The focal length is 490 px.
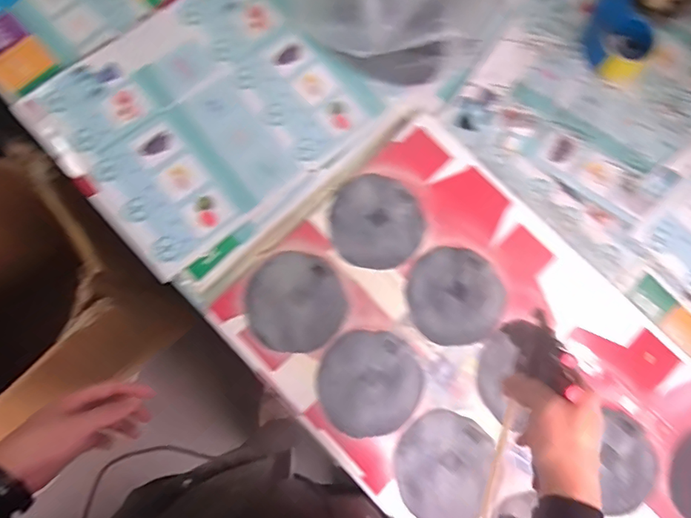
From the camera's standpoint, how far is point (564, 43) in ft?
2.745

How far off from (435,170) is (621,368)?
41.2cm

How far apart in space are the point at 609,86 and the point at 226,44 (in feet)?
2.139

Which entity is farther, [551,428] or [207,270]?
[207,270]

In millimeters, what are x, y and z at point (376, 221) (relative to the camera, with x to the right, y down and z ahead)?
(50, -57, 755)

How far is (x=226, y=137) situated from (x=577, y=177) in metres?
0.572

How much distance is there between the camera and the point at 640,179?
0.761 meters

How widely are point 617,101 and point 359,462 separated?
71.4 cm

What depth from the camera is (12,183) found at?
104.0 centimetres

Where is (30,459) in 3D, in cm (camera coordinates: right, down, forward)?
(-30.6, 19.6, 52.1)

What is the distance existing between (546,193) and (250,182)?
0.473 meters

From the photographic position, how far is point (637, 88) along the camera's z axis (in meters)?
0.788

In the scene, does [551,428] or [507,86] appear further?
[507,86]

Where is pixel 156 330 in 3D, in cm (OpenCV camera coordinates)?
(-40.6, 15.5, 112.3)

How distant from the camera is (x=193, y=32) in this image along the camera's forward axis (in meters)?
0.871

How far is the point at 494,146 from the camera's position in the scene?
78.1 cm

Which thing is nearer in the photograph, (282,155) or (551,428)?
(551,428)

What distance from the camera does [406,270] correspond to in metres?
0.746

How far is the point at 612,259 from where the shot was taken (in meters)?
0.735

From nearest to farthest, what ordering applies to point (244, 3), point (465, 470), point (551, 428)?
1. point (551, 428)
2. point (465, 470)
3. point (244, 3)

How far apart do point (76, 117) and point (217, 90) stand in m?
0.228

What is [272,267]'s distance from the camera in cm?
76.5

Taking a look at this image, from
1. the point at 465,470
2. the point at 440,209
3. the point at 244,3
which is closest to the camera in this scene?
the point at 465,470
